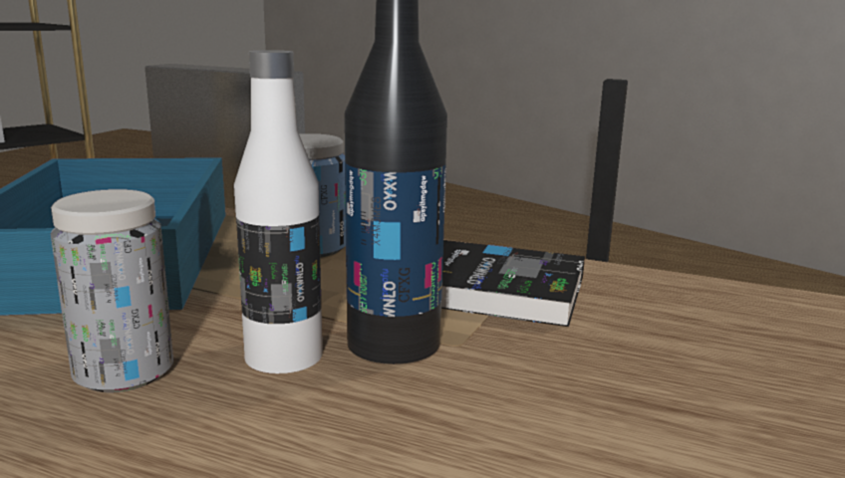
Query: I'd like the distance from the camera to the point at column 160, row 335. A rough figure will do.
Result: It's roughly 20 inches from the lens.
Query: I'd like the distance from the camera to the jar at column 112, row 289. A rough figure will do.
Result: It's roughly 19 inches from the lens.
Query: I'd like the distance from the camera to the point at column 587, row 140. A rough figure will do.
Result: It's roughly 158 inches from the lens.
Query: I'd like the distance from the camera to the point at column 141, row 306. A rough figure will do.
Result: It's roughly 19 inches from the lens.
